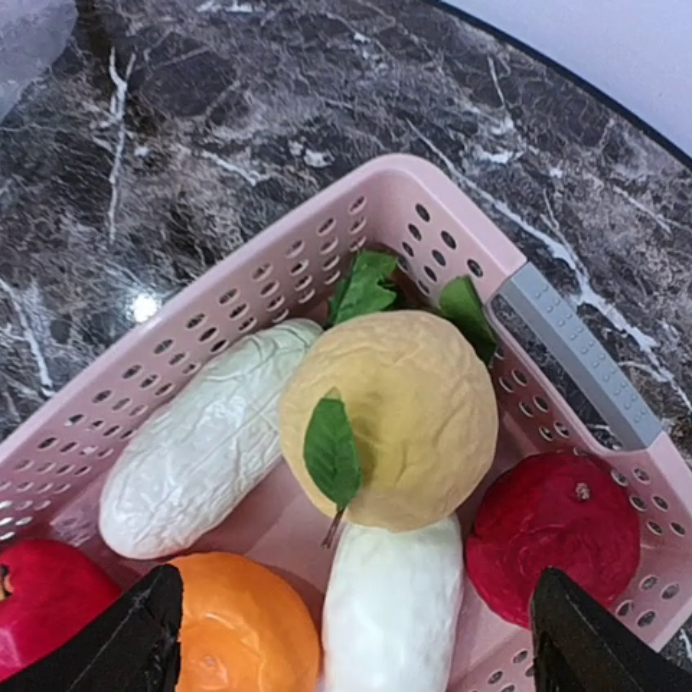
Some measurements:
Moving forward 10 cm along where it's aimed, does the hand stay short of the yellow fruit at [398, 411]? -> no
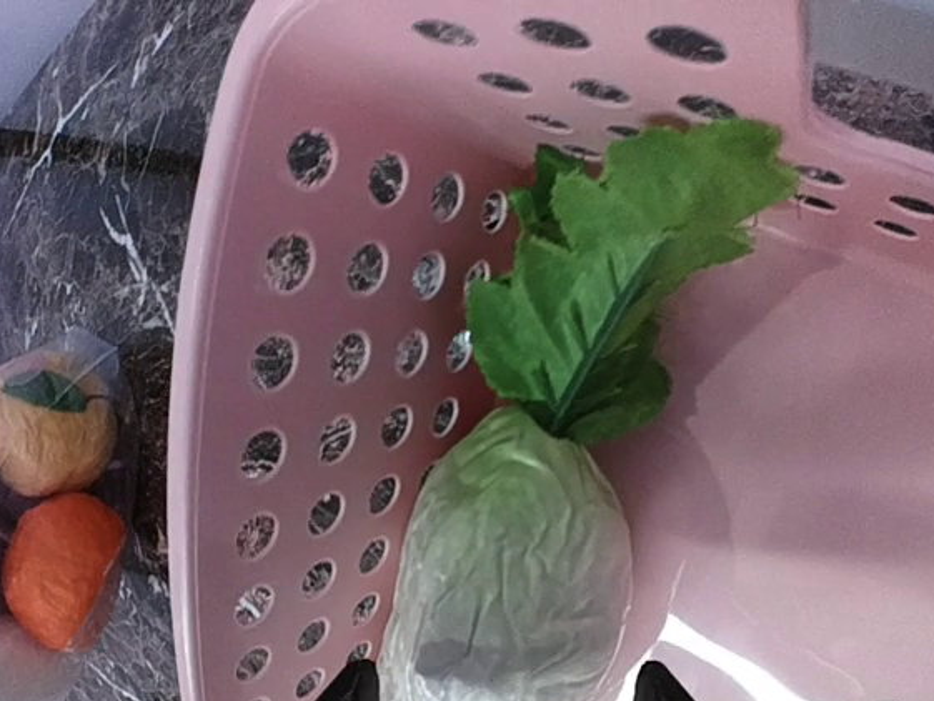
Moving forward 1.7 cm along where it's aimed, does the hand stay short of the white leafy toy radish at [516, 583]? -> no
